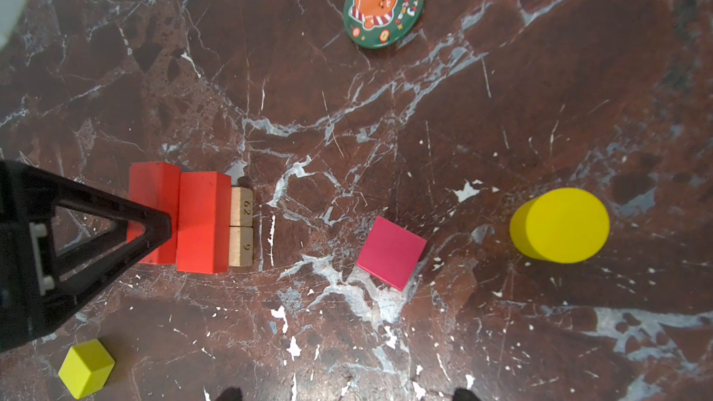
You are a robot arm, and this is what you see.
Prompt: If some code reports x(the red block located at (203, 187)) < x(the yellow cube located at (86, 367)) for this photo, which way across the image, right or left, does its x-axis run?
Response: Left

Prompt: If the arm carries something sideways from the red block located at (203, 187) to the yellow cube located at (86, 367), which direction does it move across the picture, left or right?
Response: Left

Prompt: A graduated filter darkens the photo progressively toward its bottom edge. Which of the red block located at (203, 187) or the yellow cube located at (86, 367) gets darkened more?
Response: The yellow cube

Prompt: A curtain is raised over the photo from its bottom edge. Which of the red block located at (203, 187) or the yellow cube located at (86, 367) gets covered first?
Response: The yellow cube

